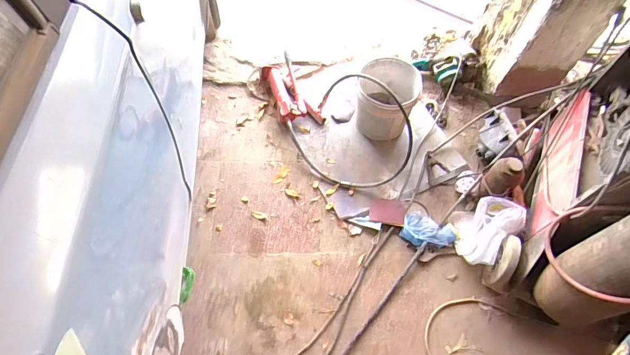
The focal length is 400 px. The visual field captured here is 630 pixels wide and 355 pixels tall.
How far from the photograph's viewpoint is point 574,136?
1478 mm

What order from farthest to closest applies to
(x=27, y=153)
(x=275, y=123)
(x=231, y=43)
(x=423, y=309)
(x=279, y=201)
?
(x=231, y=43) → (x=275, y=123) → (x=279, y=201) → (x=423, y=309) → (x=27, y=153)

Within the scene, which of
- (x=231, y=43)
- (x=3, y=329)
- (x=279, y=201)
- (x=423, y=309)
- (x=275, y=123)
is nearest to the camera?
(x=3, y=329)

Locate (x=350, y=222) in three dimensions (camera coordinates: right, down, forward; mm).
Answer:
(139, 176, 1563)

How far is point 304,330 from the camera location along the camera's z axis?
1.355m

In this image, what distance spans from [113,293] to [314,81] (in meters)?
1.522

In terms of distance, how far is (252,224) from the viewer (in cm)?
153.5

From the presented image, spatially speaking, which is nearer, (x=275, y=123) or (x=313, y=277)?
(x=313, y=277)

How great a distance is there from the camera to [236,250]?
1483 millimetres

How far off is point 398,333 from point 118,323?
1.030 meters

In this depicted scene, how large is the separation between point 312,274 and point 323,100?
0.766 m

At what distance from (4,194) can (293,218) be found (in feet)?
3.809

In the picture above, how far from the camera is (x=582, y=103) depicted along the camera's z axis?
1.547 metres

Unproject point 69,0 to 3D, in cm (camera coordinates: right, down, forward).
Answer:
(-37.3, -26.8, 60.1)

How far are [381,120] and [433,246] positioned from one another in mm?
543

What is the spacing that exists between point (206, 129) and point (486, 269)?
1261 millimetres

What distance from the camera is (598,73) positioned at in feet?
5.025

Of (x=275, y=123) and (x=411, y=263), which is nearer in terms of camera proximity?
(x=411, y=263)

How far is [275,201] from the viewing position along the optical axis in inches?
62.52

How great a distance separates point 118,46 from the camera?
0.824 metres

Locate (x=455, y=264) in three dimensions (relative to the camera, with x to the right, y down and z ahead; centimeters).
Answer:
(52.8, 32.8, 149.5)

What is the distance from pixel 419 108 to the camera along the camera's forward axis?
5.994ft

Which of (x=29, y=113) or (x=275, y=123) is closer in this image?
(x=29, y=113)
